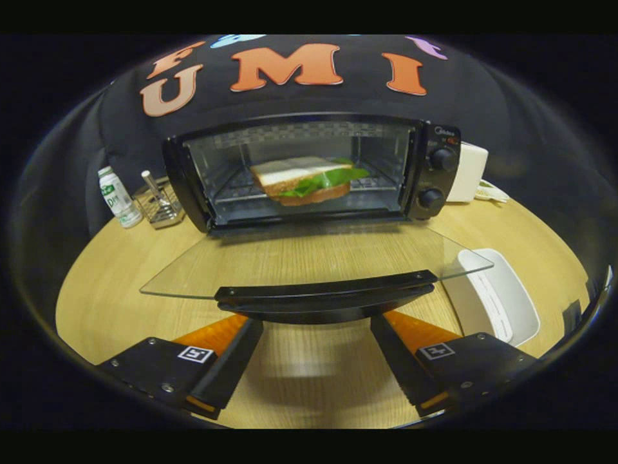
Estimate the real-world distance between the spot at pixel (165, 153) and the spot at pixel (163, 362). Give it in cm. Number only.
23.9
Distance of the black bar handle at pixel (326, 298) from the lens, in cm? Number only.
10.7
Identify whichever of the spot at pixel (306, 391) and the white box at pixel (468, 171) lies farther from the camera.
white box at pixel (468, 171)
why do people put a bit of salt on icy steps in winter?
to melt the ice
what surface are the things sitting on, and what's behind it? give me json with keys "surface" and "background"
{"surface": "light wooden table", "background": "black cloth with colorful letters"}
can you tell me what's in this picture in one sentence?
a fisheye view of a two-fingered gripper in front of an open toaster oven with a sandwich inside, on a light wooden table with a few other items around it.
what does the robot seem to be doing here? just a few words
opening or closing a toaster oven
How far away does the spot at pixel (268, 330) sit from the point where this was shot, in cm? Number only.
19.0
